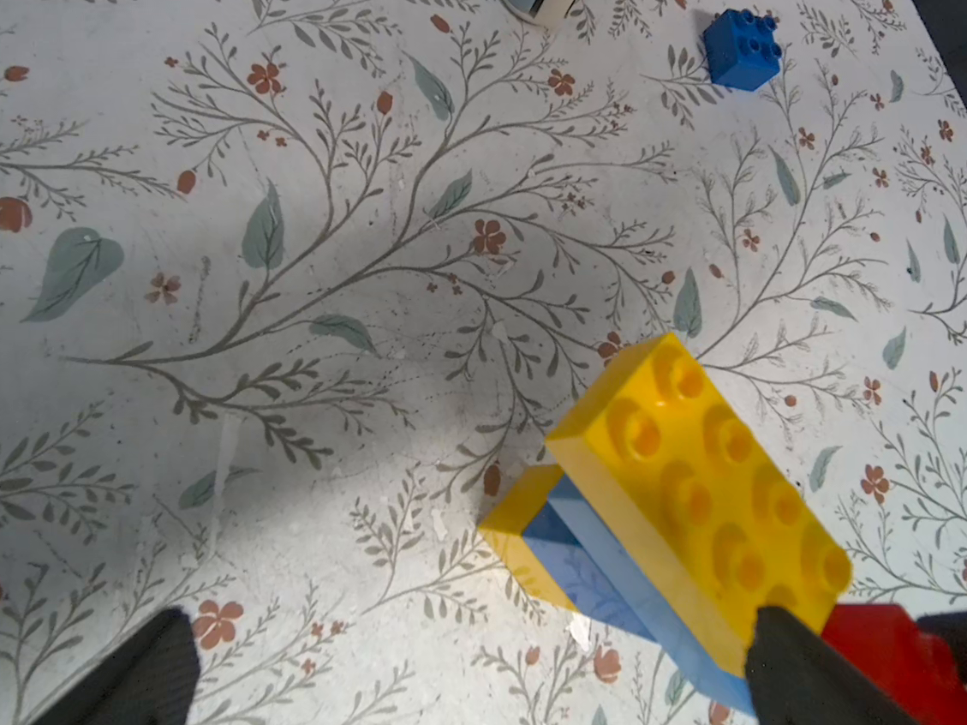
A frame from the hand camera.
Please find the distance between the loose blue brick at pixel column 742, row 48 and the gripper's fingertips.
=> About 318 mm
